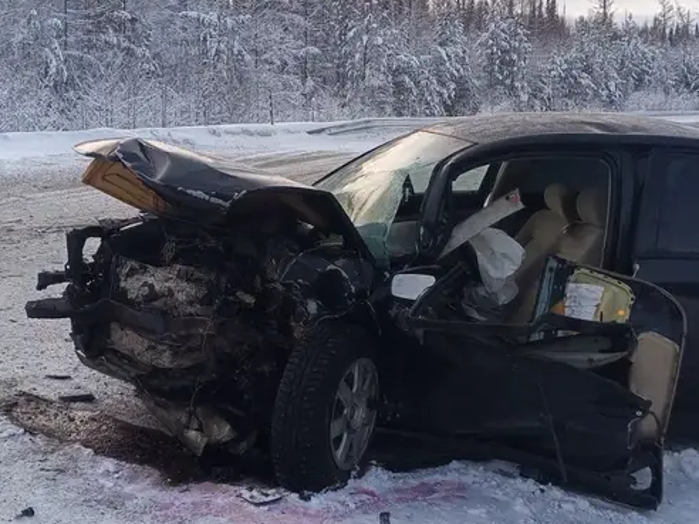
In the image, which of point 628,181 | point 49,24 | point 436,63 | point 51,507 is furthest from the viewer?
point 436,63

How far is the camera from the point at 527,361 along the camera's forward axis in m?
3.71

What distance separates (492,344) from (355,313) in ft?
2.04

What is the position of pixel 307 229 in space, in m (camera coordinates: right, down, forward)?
(-0.20, -0.16, 4.03)

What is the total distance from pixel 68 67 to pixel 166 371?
2767 centimetres

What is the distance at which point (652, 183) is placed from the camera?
164 inches

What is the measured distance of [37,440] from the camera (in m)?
4.14

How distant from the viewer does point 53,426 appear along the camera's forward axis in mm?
4329

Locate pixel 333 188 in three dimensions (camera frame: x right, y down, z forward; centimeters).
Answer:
(-10, -44, 497)

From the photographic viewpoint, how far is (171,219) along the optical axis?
13.8ft

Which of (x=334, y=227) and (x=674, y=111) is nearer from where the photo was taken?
(x=334, y=227)

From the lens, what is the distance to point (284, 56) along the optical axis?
133 ft

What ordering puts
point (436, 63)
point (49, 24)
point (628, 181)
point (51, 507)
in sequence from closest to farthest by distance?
1. point (51, 507)
2. point (628, 181)
3. point (49, 24)
4. point (436, 63)

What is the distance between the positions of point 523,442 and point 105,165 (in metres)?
2.38

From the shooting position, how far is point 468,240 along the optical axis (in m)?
3.97

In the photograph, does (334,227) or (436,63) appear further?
(436,63)

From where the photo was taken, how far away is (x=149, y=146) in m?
3.98

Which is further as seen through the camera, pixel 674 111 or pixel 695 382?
pixel 674 111

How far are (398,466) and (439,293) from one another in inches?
35.4

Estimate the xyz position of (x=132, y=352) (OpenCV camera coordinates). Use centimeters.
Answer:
(-100, 42, 395)

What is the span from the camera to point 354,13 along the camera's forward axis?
4250cm

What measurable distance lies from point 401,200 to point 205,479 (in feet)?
5.44

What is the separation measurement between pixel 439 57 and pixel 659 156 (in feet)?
133
